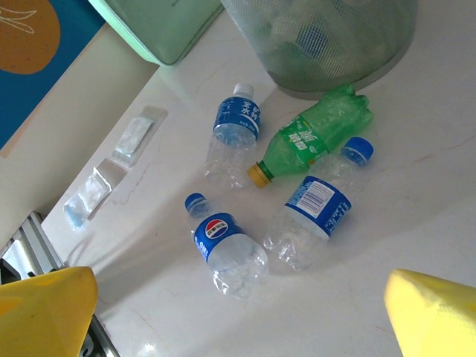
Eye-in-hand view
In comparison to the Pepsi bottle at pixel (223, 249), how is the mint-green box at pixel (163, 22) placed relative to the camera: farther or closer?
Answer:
farther
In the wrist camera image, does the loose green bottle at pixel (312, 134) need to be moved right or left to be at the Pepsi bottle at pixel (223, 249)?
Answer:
left
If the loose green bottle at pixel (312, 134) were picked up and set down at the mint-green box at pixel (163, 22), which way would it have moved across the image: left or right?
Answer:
left
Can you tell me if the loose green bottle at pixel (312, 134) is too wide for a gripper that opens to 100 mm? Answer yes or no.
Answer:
no
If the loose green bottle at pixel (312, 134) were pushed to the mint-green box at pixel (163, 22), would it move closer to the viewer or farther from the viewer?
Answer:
farther
